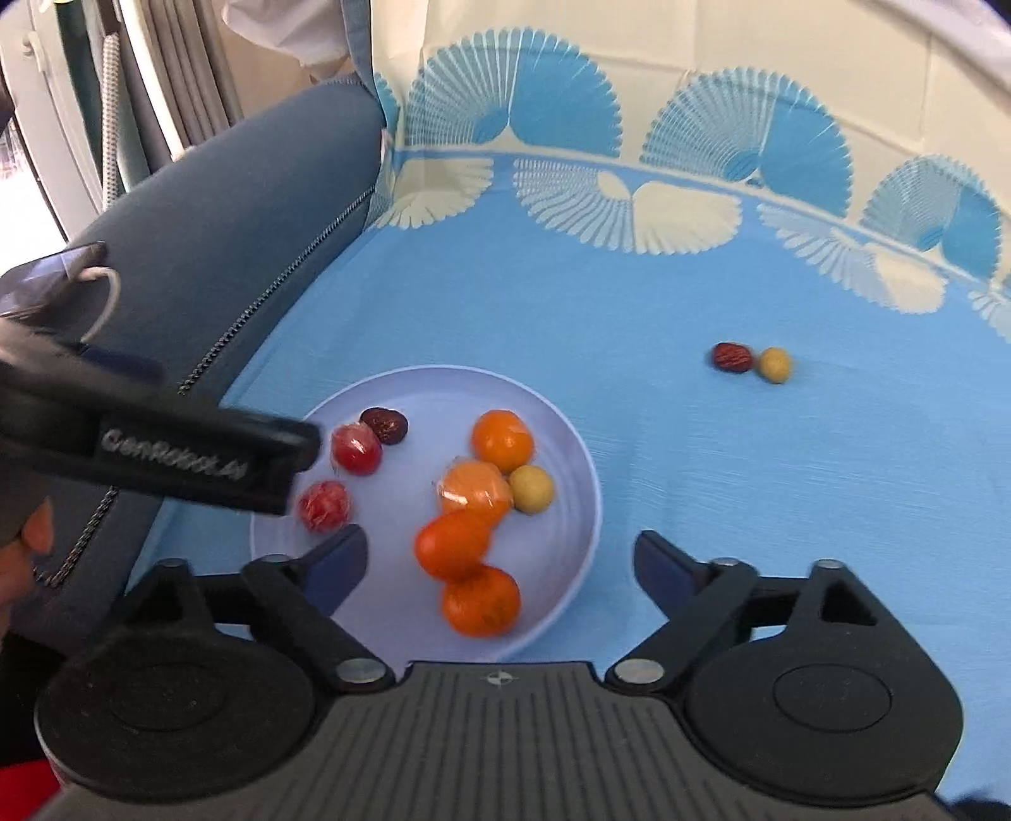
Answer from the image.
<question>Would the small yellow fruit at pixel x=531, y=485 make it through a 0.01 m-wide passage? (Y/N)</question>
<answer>N</answer>
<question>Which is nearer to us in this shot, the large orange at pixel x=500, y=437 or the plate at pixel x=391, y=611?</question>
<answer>Comparing the large orange at pixel x=500, y=437 with the plate at pixel x=391, y=611, the nearer to the camera is the plate.</answer>
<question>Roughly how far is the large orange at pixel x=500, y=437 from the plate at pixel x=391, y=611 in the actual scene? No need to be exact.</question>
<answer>The straight-line distance between the large orange at pixel x=500, y=437 and the plate at pixel x=391, y=611 is 11 cm.</answer>
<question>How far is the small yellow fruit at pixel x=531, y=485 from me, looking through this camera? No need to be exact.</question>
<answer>The camera is separated from the small yellow fruit at pixel x=531, y=485 by 26 cm.</answer>
